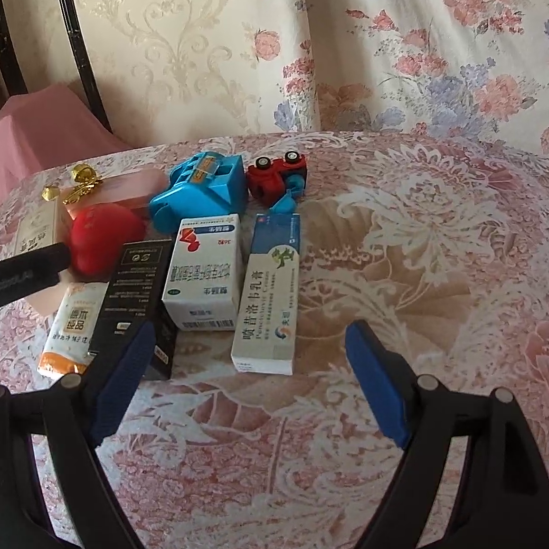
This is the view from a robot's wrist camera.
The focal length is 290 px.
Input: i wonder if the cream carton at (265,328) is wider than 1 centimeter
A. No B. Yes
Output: B.
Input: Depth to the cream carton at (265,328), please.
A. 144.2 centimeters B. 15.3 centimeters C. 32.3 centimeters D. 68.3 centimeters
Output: B.
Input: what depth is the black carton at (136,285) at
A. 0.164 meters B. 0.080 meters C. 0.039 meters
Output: A.
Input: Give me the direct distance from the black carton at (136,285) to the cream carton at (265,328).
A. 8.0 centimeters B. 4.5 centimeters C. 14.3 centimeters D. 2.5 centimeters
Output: A.
